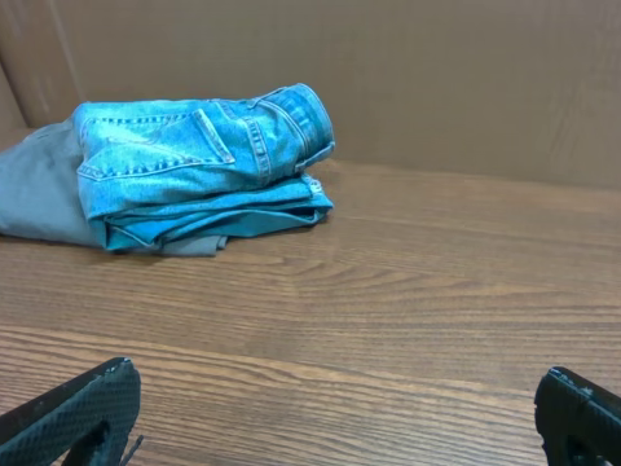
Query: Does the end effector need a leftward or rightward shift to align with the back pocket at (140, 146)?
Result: Left
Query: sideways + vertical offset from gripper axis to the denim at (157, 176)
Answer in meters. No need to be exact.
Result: 0.16 meters to the left and 0.05 meters down
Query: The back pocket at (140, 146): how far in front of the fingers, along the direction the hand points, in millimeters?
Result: 317 millimeters
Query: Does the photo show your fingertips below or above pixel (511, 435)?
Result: Above
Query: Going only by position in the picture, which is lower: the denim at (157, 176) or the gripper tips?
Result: The gripper tips
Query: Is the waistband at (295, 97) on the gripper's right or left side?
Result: Left
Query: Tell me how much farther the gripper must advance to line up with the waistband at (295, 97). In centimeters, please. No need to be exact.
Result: 37 centimeters
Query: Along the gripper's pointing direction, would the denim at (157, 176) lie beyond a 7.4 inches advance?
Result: Yes
